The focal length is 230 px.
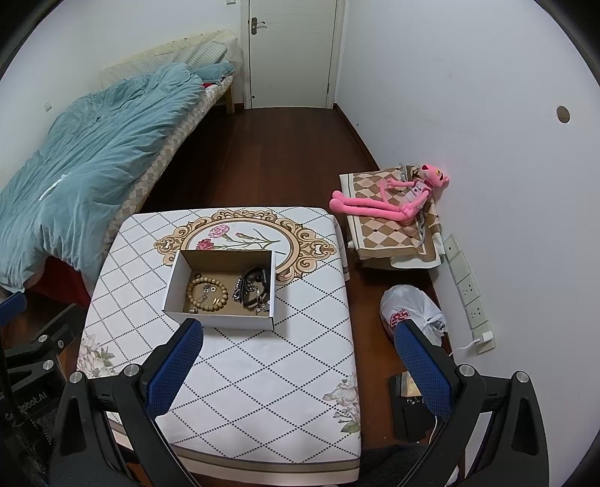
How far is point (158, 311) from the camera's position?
37.7cm

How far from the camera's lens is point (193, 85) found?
0.965 m

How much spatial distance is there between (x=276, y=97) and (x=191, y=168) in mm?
1259

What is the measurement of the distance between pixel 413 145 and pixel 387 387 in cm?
101.9

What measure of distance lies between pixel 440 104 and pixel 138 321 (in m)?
1.144

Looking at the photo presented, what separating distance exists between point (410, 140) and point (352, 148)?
0.738 meters

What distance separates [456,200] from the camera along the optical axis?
66.4 cm

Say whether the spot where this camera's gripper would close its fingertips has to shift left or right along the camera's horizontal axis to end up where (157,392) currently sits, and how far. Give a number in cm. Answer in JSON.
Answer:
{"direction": "left", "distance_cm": 5.2}

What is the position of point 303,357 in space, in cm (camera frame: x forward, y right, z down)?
(35.1, 0.8, 16.8)

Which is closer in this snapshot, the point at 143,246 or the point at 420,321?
the point at 143,246

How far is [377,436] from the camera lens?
1.911ft

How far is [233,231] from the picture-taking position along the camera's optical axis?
496mm

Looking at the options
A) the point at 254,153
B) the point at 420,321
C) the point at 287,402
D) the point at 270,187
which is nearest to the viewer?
the point at 287,402

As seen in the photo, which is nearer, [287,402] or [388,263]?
[287,402]

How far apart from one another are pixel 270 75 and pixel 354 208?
1829 mm

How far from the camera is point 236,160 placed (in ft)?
4.659

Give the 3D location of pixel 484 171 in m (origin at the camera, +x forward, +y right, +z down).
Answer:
(0.504, 0.571, -0.255)

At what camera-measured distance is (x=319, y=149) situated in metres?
1.534

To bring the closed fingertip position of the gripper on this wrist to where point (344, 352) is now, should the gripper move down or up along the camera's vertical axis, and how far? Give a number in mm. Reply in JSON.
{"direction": "down", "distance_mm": 126}

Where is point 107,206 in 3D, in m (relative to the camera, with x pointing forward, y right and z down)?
(0.448, -0.507, -0.127)

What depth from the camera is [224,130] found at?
5.588 feet

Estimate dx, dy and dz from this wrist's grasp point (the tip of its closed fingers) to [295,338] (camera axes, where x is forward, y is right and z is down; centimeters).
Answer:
(24.1, -0.5, 10.3)

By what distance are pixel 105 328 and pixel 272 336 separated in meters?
0.360

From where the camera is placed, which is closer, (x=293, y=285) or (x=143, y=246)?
(x=293, y=285)

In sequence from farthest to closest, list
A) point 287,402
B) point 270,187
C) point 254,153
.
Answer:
point 254,153
point 270,187
point 287,402

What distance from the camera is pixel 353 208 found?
86.1 cm

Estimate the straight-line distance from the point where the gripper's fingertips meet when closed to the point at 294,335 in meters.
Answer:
0.263
